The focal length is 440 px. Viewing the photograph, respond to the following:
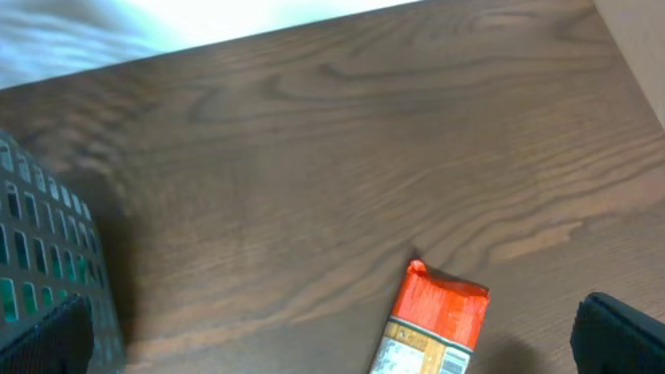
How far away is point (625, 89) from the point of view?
540 mm

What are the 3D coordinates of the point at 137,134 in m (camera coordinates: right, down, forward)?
(-0.228, -0.061, 0.507)

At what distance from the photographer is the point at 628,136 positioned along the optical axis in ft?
1.71

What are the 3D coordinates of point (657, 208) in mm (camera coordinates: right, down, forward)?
(376, 25, 496)

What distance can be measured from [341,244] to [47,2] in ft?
1.26

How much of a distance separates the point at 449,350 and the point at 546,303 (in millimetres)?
127

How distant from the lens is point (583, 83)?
1.774ft

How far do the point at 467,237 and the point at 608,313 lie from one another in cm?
41.4

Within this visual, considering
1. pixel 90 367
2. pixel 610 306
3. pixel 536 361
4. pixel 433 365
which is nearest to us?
pixel 610 306

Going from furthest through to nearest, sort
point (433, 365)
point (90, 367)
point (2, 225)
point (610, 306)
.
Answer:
point (433, 365) > point (90, 367) > point (2, 225) > point (610, 306)

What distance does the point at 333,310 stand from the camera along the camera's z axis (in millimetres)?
456

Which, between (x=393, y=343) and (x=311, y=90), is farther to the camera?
(x=311, y=90)

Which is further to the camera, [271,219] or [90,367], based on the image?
[271,219]

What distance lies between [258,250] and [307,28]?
288 millimetres

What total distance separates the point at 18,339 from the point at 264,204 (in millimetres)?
415

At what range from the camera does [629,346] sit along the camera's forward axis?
0.242 feet

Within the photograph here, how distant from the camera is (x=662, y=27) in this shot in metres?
0.49

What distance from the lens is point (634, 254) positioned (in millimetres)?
480

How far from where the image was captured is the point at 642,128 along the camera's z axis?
0.53 metres

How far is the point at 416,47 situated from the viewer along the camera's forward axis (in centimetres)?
55.0

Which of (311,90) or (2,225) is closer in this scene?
(2,225)

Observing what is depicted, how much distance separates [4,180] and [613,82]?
2.104ft

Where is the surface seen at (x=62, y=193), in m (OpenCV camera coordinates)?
(-0.240, 0.006, 0.386)
